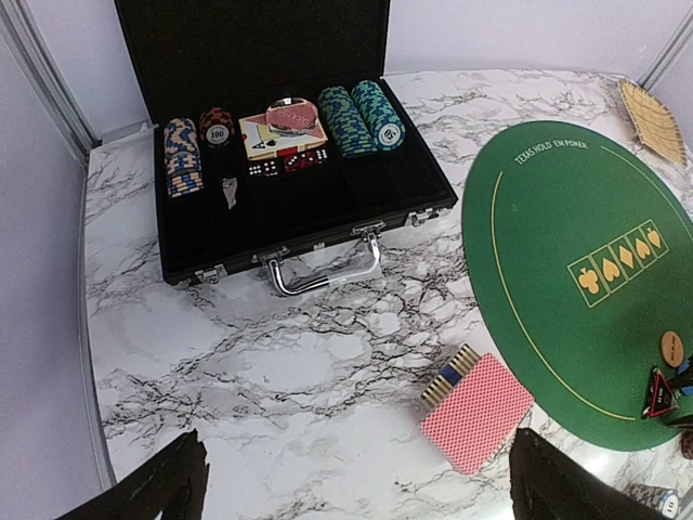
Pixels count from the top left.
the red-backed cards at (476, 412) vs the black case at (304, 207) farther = black case
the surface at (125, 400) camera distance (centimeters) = 28.2
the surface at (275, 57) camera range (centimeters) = 36.1
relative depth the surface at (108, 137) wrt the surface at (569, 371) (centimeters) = 8.7
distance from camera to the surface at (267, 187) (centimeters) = 36.4
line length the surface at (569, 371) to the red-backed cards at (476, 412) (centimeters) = 13.5
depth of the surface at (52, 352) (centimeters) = 28.0
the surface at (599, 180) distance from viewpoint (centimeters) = 44.5
